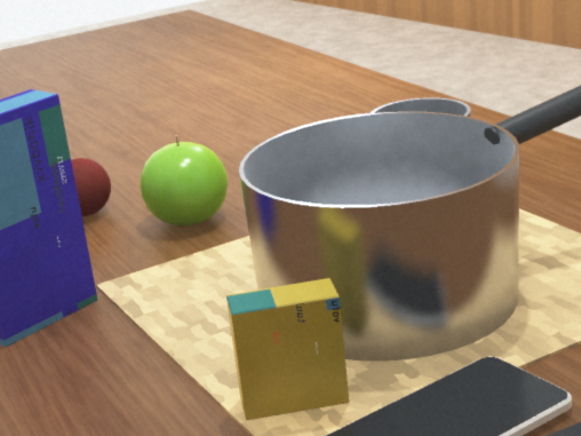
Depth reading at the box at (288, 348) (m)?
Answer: 0.669
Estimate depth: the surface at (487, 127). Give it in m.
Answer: 0.815
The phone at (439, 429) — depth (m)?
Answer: 0.640
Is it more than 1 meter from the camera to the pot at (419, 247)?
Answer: nope
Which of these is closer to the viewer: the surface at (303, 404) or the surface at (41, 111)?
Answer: surface at (303, 404)
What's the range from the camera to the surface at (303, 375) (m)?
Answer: 0.678
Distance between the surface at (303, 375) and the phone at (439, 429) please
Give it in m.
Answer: 0.092
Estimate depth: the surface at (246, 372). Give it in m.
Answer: 0.670
